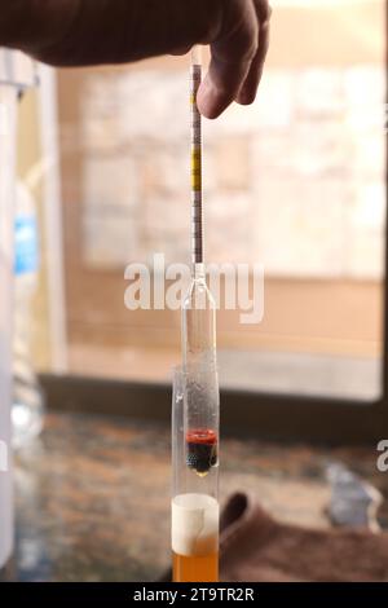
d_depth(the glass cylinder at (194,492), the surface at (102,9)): 15 centimetres.
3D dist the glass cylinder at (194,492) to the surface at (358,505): 36 centimetres.
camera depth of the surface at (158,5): 62 centimetres.
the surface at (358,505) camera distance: 110 centimetres.
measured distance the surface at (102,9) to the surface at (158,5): 3 centimetres.
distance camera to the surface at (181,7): 63 centimetres.
